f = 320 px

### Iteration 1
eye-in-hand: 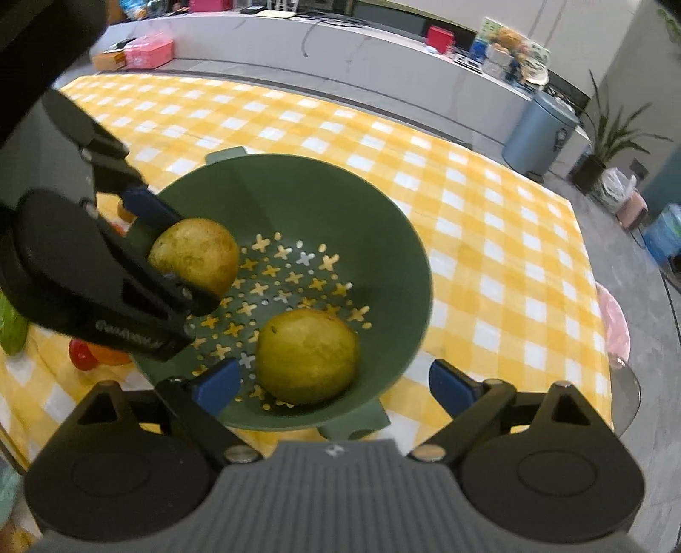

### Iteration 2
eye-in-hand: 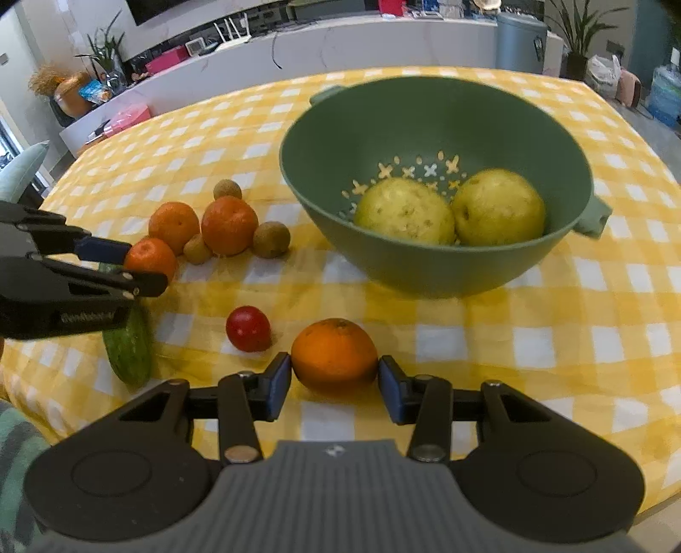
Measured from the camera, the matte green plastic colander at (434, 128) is 249 millimetres away.
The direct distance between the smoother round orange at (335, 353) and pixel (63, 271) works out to 143 millimetres.
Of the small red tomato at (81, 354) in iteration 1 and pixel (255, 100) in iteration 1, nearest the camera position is the small red tomato at (81, 354) in iteration 1.
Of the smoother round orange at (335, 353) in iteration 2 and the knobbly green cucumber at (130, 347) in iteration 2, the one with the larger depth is the knobbly green cucumber.
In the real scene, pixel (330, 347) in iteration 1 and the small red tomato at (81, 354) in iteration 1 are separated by 191 millimetres, point to point.
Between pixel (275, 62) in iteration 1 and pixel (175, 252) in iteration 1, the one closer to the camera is pixel (175, 252) in iteration 1.
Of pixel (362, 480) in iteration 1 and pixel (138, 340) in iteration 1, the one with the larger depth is pixel (138, 340) in iteration 1.
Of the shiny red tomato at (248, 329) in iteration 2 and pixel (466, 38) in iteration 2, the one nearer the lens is the shiny red tomato at (248, 329) in iteration 2.
